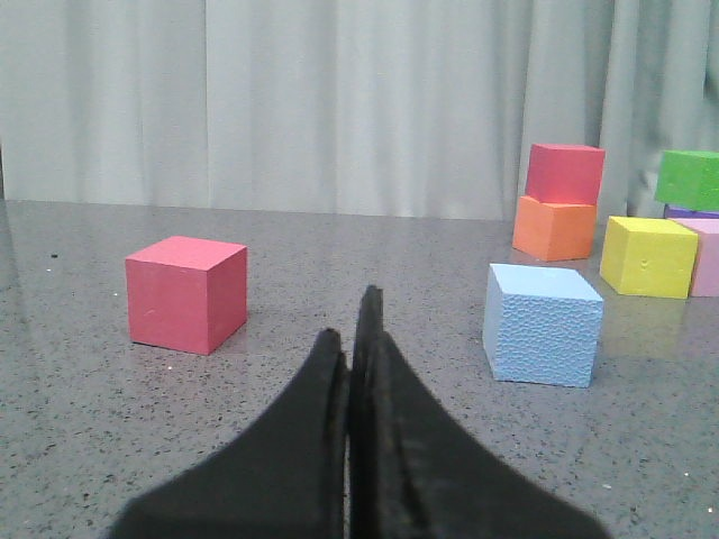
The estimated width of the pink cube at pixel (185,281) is 8.0 centimeters.
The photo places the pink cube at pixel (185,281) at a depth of 35.6 centimeters.
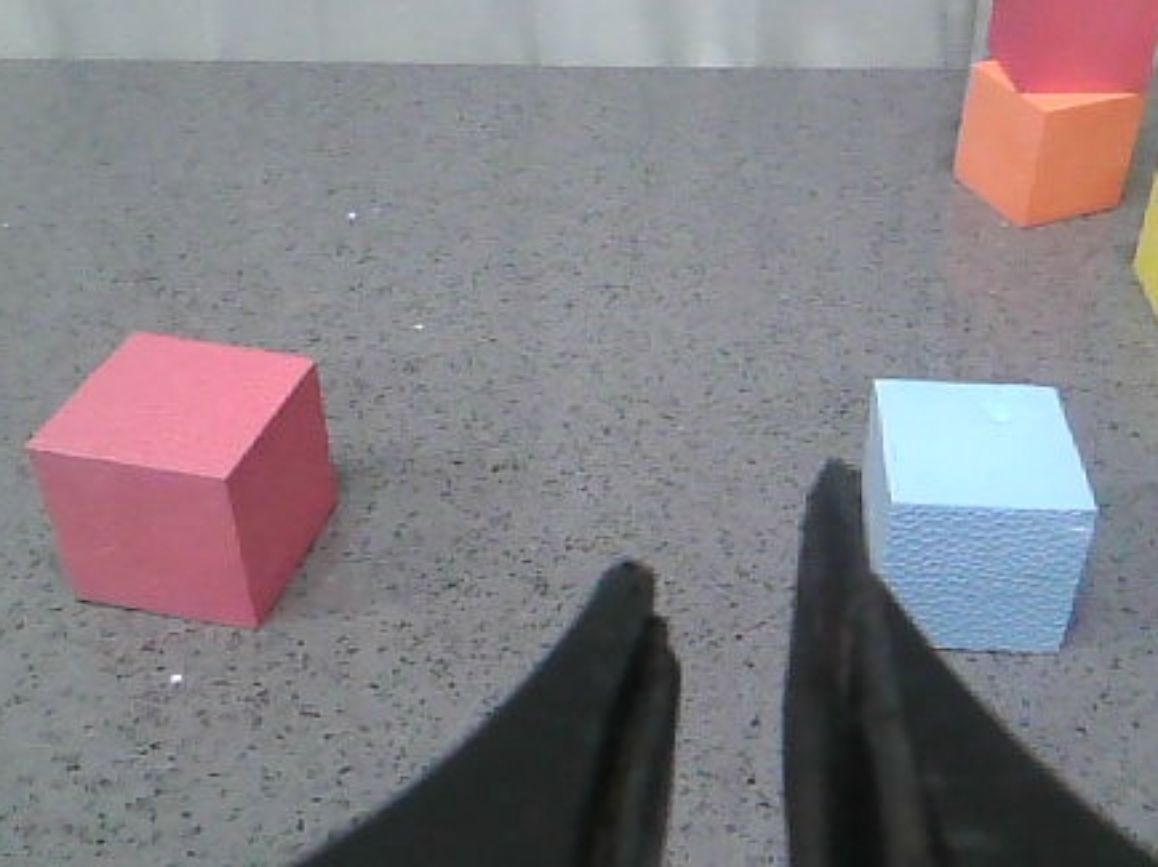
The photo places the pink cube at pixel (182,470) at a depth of 36.6 centimeters.
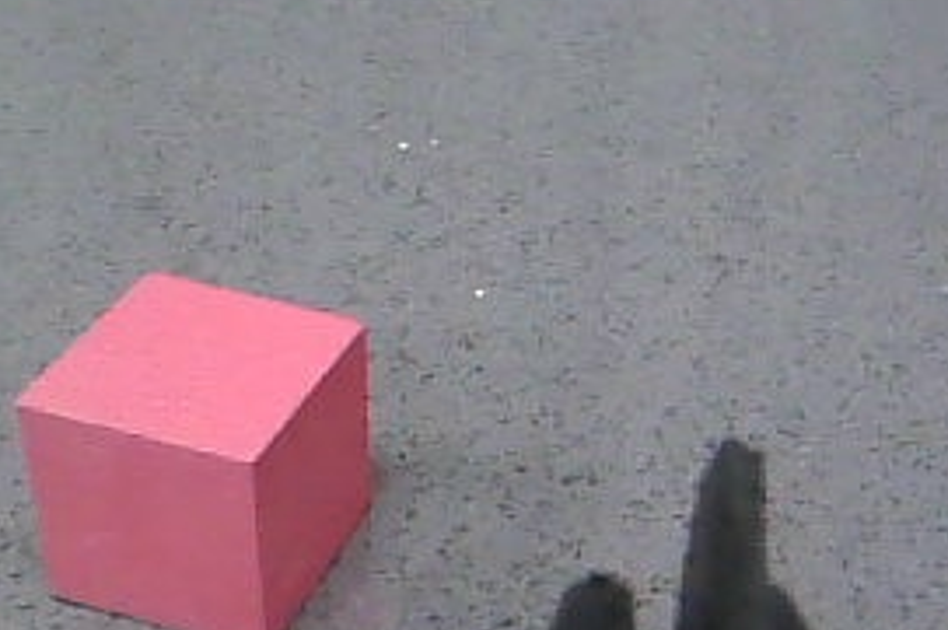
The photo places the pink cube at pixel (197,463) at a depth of 38.6 centimeters.
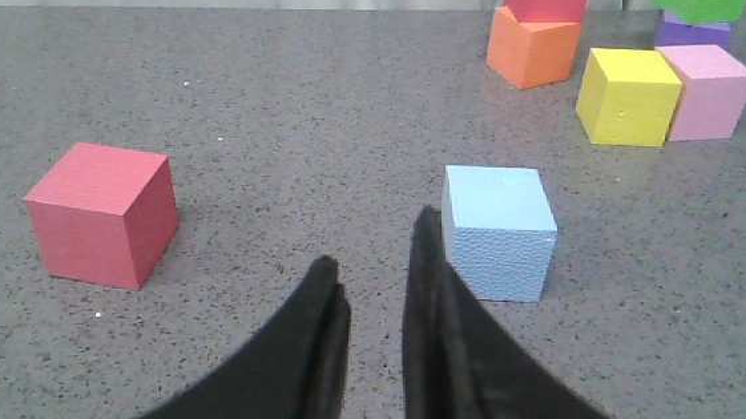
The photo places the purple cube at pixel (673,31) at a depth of 63.5 centimeters.
